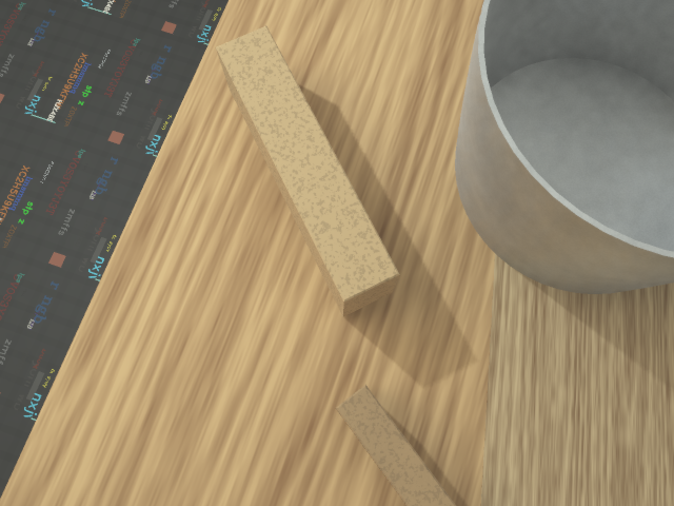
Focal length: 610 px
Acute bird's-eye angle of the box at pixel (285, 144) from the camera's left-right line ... 64°
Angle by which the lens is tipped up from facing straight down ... 15°
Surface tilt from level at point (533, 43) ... 83°
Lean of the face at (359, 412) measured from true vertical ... 90°
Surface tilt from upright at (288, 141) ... 90°
